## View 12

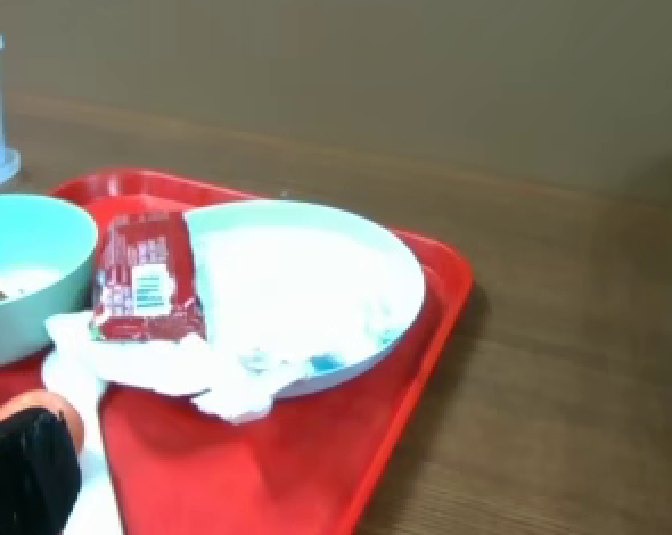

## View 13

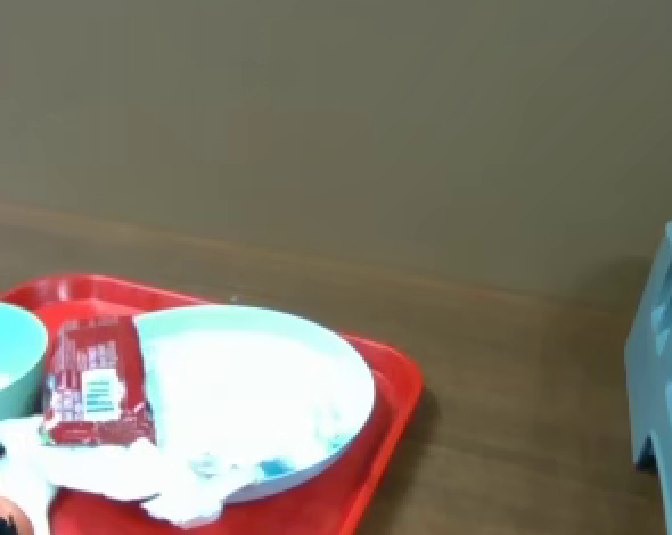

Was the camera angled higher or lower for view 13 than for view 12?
Higher.

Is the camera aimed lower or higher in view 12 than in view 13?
Lower.

